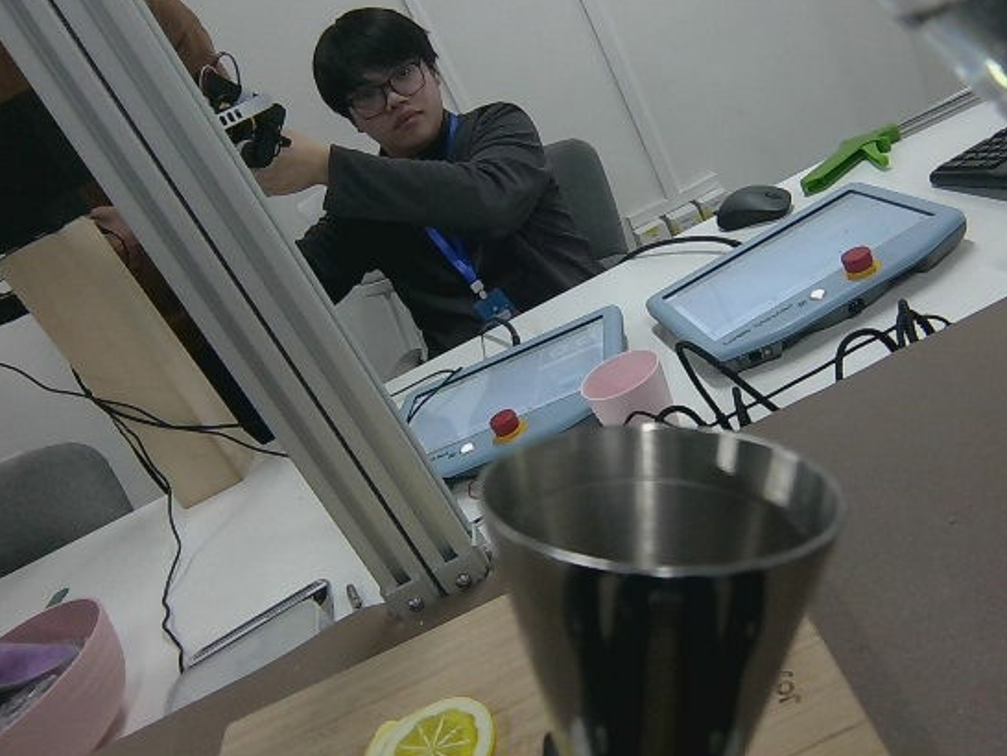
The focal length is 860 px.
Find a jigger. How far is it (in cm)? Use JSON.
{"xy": [661, 550], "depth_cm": 17.2}
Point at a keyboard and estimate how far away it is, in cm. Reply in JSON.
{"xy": [1006, 159], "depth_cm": 90.8}
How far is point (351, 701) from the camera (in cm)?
47.2
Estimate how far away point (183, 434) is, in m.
1.121
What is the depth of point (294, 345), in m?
0.471
